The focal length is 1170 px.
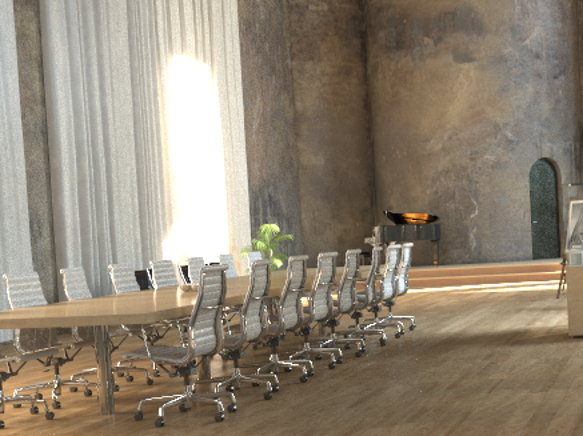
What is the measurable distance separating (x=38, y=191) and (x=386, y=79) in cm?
1301

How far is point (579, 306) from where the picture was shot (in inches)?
455

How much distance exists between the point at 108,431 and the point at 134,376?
3.09 m

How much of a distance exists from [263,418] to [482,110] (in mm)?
19422

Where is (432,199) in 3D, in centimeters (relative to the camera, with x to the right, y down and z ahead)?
(321, -41, 2660)

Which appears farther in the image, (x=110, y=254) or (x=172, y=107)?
(x=172, y=107)

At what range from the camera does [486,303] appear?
17.6 meters

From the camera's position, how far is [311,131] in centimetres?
2780

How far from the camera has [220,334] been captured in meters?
8.01

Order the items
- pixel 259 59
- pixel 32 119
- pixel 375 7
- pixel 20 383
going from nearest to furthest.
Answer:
pixel 20 383 → pixel 32 119 → pixel 259 59 → pixel 375 7

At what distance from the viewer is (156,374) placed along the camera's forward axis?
10.4 metres

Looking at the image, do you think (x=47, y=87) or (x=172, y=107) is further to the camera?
(x=172, y=107)

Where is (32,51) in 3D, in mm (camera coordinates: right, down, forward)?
(-3524, -2252, 16365)

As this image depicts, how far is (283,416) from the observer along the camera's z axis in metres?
7.65

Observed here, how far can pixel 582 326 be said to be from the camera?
11.5 meters

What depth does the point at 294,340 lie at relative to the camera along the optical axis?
13247 millimetres

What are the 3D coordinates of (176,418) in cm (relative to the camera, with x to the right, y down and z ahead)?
(-78, 136, 789)

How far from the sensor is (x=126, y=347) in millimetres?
13703

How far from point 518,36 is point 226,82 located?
284 inches

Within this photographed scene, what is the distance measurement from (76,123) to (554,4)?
1360cm

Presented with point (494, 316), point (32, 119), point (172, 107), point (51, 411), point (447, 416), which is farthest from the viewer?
point (172, 107)

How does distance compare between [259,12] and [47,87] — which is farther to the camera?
[259,12]

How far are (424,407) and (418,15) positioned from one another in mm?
20014
